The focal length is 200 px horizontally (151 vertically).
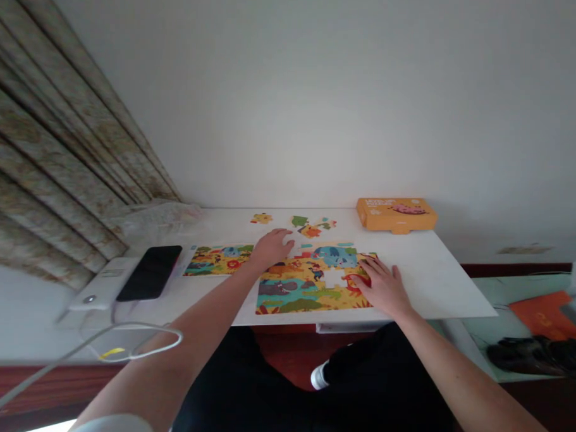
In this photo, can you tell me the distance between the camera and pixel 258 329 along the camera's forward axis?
0.953 meters

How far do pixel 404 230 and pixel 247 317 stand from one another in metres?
0.513

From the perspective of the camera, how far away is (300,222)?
2.122 ft

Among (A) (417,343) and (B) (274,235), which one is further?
(B) (274,235)

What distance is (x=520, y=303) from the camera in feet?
1.936

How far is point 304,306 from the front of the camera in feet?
1.387

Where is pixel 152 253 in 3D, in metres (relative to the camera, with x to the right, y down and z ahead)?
(-0.362, 0.136, 0.591)

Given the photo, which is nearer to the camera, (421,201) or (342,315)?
(342,315)

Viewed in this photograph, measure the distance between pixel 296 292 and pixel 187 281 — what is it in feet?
0.864

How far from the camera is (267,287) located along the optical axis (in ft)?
1.539

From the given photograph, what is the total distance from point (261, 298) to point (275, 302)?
3.5 centimetres

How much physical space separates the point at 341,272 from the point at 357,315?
12.5cm

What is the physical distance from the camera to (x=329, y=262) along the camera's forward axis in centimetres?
50.7

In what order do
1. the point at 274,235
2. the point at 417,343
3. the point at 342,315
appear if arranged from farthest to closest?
1. the point at 274,235
2. the point at 342,315
3. the point at 417,343

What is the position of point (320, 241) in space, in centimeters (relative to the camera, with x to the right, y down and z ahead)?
(9.9, 10.2, 57.4)

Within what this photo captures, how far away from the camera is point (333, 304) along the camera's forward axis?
0.416 m

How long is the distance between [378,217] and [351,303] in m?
0.328

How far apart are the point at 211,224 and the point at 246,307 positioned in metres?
0.361

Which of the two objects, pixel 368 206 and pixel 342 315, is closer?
pixel 342 315

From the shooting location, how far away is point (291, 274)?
49.2 centimetres

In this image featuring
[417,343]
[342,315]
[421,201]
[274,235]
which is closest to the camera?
[417,343]

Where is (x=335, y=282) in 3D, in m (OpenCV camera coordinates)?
(0.117, 0.214, 0.460)

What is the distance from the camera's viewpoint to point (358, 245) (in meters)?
0.555
